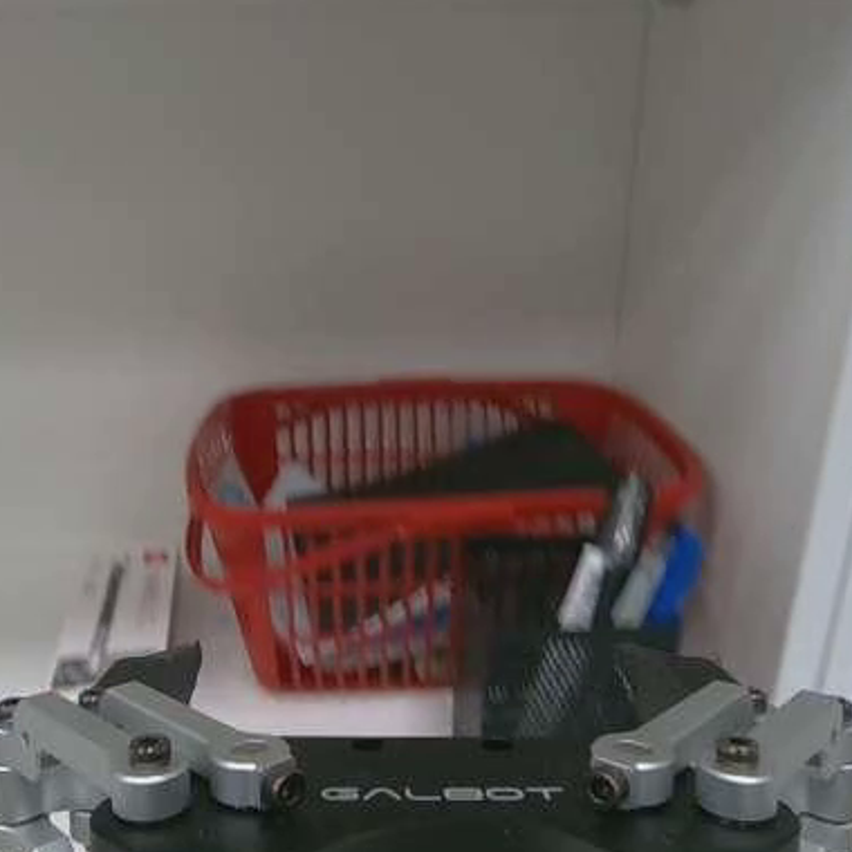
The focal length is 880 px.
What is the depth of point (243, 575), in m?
0.405
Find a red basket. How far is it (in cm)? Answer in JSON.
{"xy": [341, 586], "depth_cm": 40.7}
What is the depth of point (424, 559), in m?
0.403
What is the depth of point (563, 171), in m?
0.515
